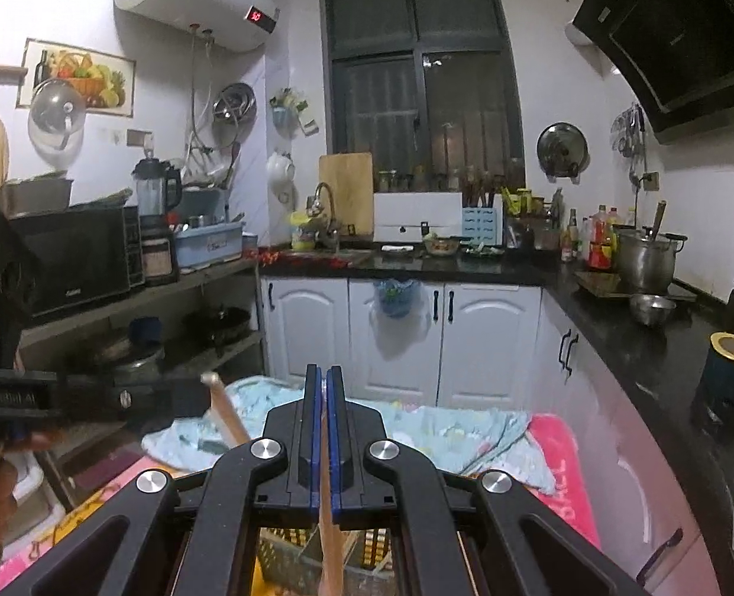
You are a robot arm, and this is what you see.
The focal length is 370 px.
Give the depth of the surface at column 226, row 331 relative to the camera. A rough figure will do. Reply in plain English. Its depth is about 150 cm.
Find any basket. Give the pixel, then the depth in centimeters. column 291, row 556, 32 cm
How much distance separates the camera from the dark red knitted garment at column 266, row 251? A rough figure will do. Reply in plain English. I'd need a view that shows the dark red knitted garment, and this one doesn't.
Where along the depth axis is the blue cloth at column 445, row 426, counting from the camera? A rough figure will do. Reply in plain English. 71 cm or so.
